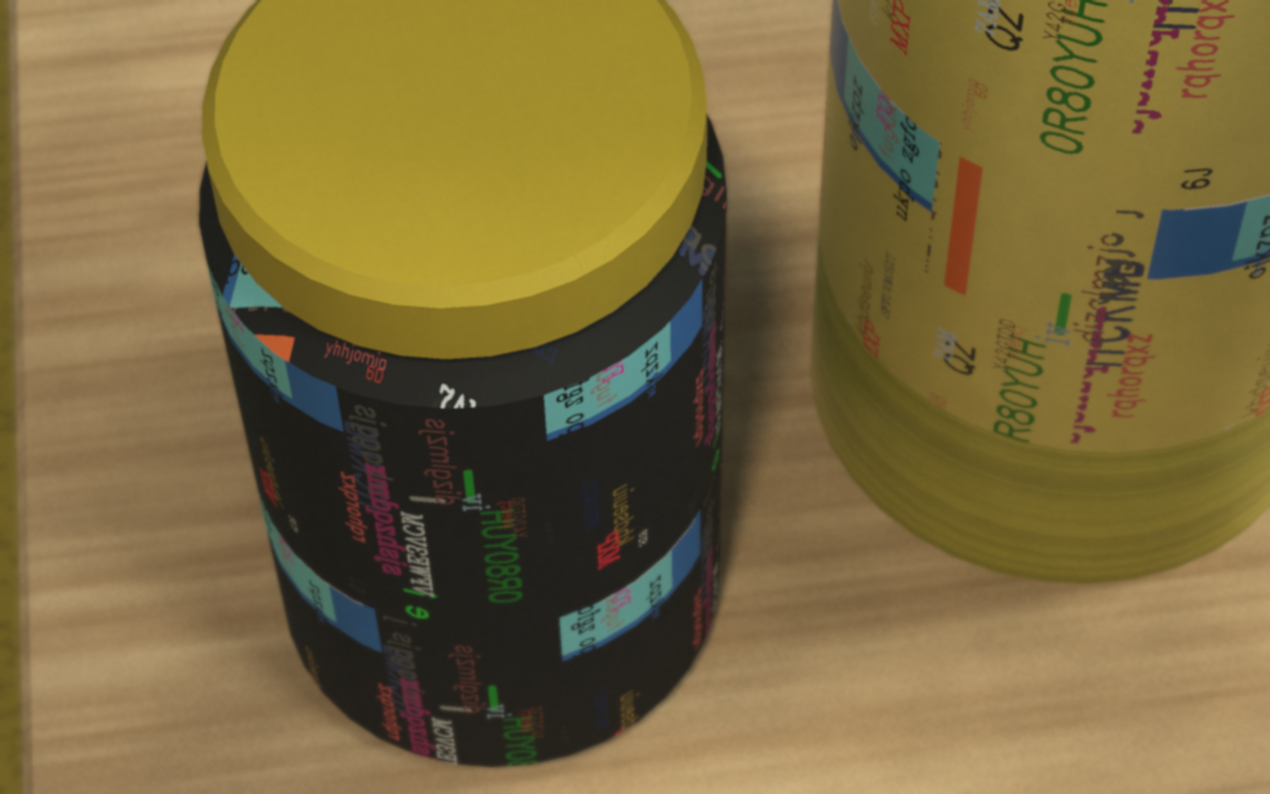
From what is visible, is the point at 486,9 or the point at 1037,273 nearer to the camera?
the point at 486,9

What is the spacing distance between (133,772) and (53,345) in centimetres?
8.7

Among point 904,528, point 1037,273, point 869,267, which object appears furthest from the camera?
point 904,528

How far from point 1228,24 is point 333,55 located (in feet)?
0.38

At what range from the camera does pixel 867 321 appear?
456 millimetres

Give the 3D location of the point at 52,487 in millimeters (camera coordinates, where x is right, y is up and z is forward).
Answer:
(-100, -16, 497)

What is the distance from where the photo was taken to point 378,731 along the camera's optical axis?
0.46 meters

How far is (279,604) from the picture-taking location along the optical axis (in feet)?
1.58

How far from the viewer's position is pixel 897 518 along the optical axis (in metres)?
0.49

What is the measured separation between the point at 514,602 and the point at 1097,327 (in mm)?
94

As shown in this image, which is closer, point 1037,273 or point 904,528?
point 1037,273

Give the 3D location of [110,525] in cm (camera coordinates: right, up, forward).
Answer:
(-8.9, -2.2, 49.2)

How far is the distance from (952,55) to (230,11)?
0.21 m

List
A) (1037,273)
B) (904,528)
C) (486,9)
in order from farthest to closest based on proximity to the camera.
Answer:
1. (904,528)
2. (1037,273)
3. (486,9)

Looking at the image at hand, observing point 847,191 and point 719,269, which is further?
point 847,191

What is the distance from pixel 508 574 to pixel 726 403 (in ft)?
0.34

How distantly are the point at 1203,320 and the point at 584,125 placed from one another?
0.340 feet

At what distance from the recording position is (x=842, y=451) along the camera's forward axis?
1.620 ft

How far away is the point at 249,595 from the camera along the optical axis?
0.48 meters

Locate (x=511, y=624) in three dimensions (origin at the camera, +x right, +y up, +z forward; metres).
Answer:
(-0.018, -0.033, 0.422)

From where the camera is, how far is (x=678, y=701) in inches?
18.56

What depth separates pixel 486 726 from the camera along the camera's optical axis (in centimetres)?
44.7

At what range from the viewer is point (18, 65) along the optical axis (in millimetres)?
551
